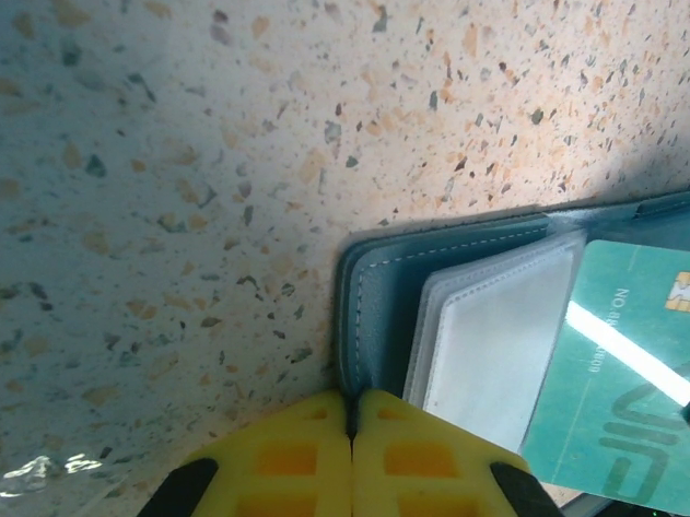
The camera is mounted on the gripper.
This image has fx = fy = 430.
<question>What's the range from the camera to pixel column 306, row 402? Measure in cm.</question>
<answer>8.2 cm</answer>
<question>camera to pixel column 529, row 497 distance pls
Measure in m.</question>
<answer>0.054 m</answer>
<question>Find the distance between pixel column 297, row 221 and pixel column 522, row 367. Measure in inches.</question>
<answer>3.0 in</answer>
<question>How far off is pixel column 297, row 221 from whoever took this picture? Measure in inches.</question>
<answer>2.7 in</answer>
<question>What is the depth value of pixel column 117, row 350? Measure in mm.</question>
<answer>62 mm</answer>
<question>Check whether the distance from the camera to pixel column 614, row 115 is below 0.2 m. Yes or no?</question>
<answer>yes</answer>
